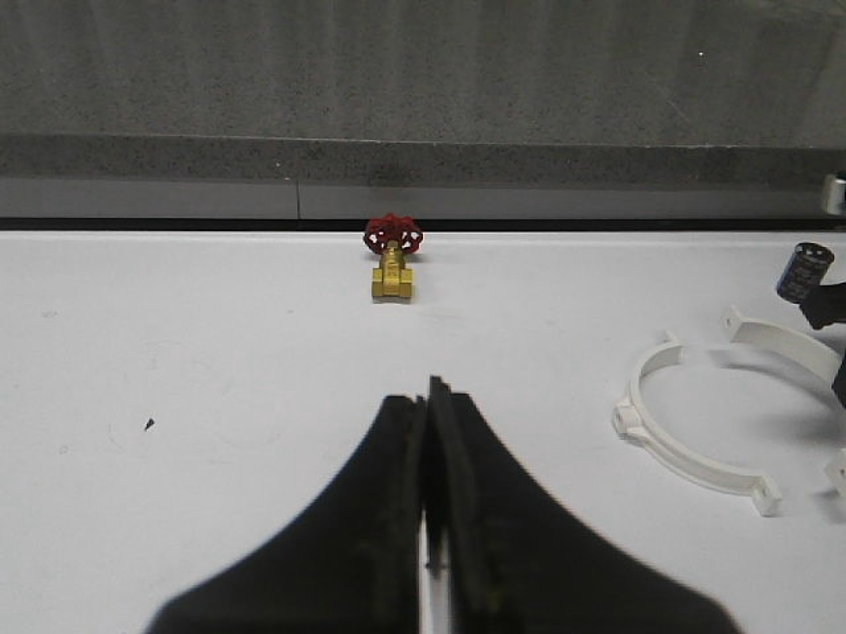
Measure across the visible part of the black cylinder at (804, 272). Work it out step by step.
True span ≈ 5.2 cm
Endpoints: (790, 301), (818, 245)
Apparent span = sqrt((818 - 790)^2 + (301 - 245)^2) = 63 px
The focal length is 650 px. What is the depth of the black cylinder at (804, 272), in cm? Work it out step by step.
Distance from the camera = focal length * true span / apparent span = 650 * 5.2 / 63 = 53.7 cm
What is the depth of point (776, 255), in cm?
61.3
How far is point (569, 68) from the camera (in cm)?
71.7
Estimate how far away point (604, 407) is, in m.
0.460
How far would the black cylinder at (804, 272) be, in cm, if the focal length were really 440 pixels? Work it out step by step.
Distance from the camera = focal length * true span / apparent span = 440 * 5.2 / 63 = 36.3 cm
